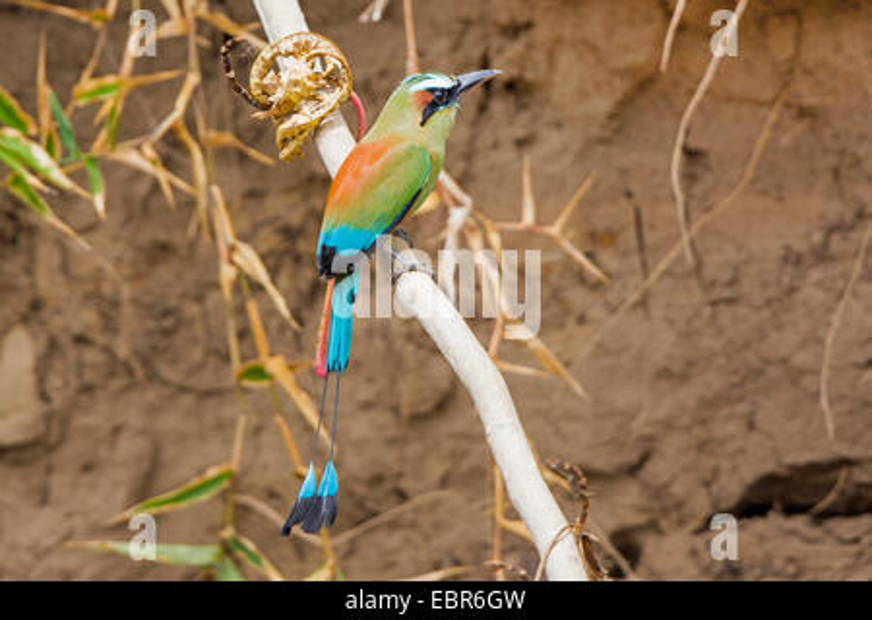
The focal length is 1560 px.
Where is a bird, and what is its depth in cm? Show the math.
Pixel: (359, 229)
Edge pixels: (285, 531), (421, 74)
Apparent size = √((421 − 285)² + (531 − 74)²) = 477 px
True size ≈ 32.5 cm
Distance = focal length × true size ÷ apparent size = 1560 × 32.5 ÷ 477 = 106.3 cm
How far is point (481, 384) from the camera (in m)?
1.02
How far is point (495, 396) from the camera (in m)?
1.02
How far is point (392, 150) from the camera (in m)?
1.07
